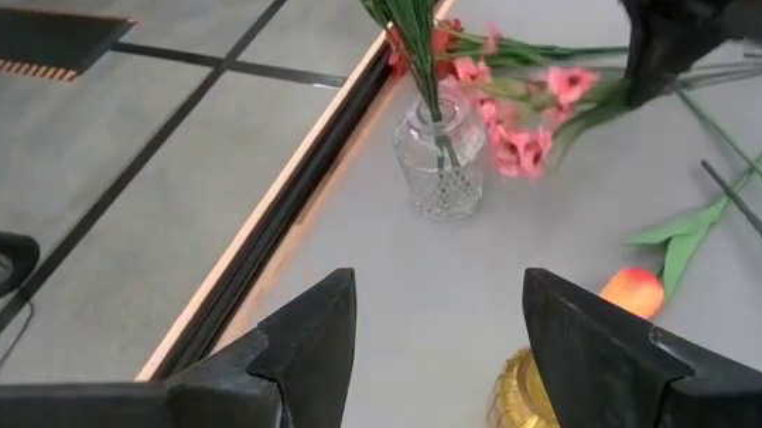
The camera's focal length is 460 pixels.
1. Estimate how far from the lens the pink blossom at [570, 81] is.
Approximately 37.7 cm.
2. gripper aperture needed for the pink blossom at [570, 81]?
I'd say 3.4 cm.
